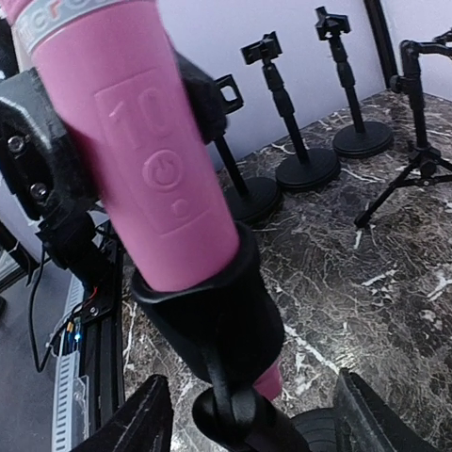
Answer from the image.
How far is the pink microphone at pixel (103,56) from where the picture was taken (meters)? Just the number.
0.055
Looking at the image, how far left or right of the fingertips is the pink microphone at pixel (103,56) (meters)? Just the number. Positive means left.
0.031
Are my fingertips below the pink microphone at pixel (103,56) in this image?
yes
